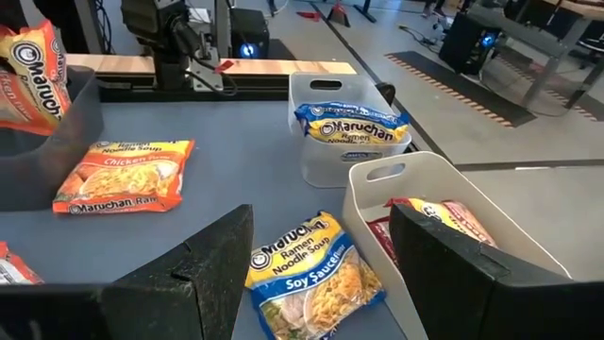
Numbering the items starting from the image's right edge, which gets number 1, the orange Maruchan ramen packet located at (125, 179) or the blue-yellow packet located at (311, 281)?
the blue-yellow packet

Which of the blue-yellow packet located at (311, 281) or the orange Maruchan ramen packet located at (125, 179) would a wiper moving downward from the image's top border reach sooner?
the orange Maruchan ramen packet

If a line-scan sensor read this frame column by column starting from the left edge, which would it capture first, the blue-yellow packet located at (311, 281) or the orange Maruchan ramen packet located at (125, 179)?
the orange Maruchan ramen packet

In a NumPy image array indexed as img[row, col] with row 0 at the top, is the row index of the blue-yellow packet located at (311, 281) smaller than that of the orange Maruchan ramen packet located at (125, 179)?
no

